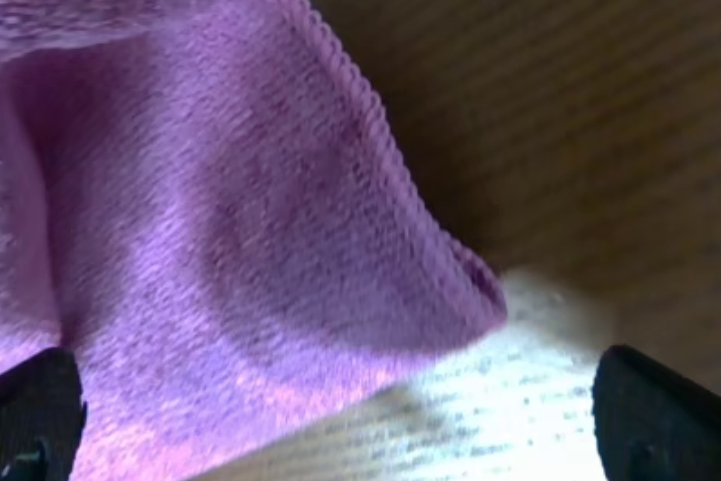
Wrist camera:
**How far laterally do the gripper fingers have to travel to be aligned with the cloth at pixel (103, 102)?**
Left by 47 millimetres

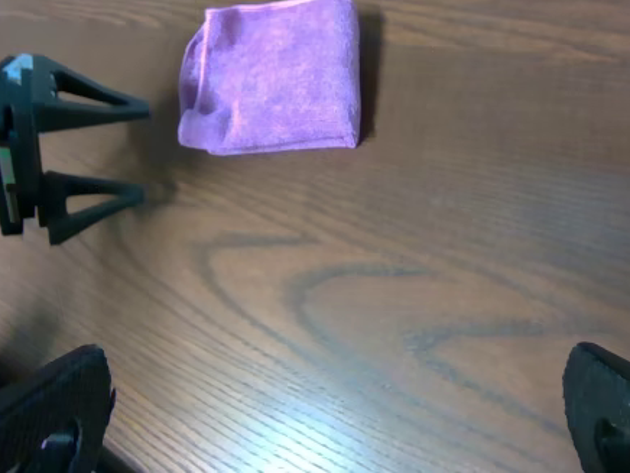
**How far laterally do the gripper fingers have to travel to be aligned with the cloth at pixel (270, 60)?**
Left by 50 millimetres

